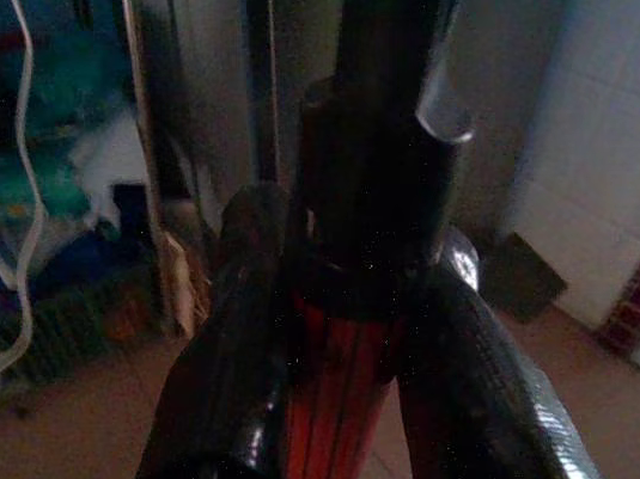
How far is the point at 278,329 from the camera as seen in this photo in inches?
2.68

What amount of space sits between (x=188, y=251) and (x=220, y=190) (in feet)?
0.490

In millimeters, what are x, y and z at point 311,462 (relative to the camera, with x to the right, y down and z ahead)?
(-2, 45, 97)

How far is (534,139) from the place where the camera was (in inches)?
37.38

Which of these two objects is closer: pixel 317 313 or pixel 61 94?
pixel 317 313

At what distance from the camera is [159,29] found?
2.223 ft

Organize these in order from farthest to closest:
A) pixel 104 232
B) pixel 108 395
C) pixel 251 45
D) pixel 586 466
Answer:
pixel 108 395
pixel 104 232
pixel 251 45
pixel 586 466

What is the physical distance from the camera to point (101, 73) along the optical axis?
72.0 centimetres

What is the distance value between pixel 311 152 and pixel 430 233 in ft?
0.064

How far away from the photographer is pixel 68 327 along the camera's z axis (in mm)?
773

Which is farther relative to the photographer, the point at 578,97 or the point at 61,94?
the point at 578,97

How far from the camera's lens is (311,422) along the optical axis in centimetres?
9.0

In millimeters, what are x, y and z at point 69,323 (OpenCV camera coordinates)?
(-400, 134, 769)

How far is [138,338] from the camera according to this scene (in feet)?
2.907

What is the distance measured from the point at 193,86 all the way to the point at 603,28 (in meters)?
0.667

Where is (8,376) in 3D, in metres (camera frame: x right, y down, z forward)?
(-0.506, 0.224, 0.778)

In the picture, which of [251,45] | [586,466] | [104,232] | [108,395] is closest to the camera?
[586,466]

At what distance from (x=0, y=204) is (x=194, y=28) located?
318 millimetres

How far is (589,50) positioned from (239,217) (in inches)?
36.83

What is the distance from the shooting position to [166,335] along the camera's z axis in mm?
918

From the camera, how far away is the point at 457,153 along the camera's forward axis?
0.061 metres

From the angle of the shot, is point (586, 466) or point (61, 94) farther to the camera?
point (61, 94)
